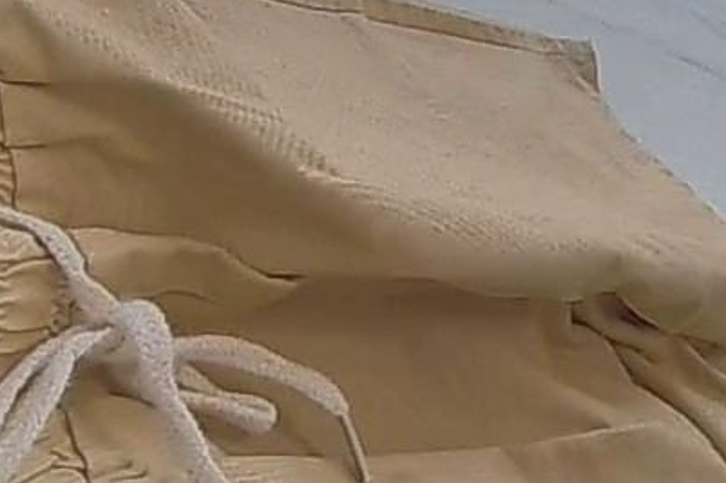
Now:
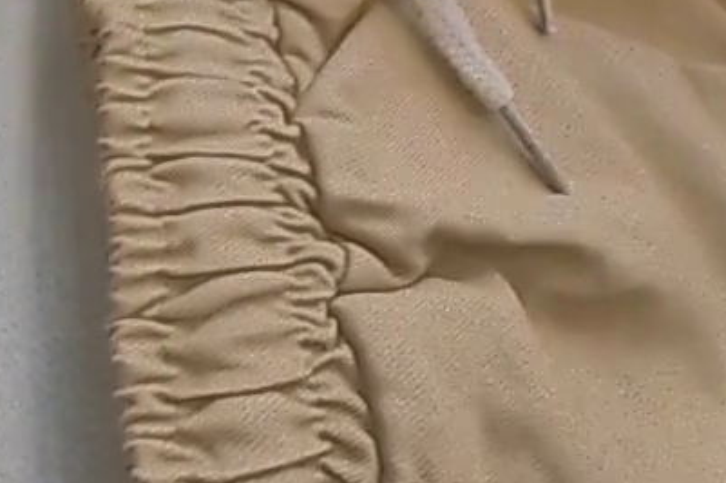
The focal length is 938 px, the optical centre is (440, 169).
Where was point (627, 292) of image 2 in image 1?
out of view
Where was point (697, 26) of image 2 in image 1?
[523, 406]
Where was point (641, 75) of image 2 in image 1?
[463, 482]
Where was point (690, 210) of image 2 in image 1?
out of view
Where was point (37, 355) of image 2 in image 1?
out of view
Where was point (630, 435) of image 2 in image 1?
out of view
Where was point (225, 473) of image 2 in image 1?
out of view
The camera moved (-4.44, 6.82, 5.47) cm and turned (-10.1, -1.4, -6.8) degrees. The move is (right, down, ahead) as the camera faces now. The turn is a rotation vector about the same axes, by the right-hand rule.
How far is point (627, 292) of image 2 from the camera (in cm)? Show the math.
In image 1: out of view, so can't triangulate
Depth by eye ≈ 16.9 cm
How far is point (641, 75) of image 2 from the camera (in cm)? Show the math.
In image 1: (463, 482)
Lens distortion: too large to triangulate
Depth by eye ≈ 22.8 cm
